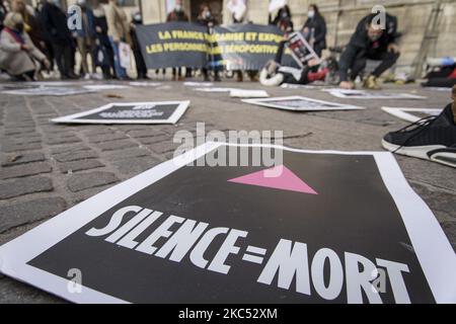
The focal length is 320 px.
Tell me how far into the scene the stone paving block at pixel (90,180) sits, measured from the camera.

about 944 mm

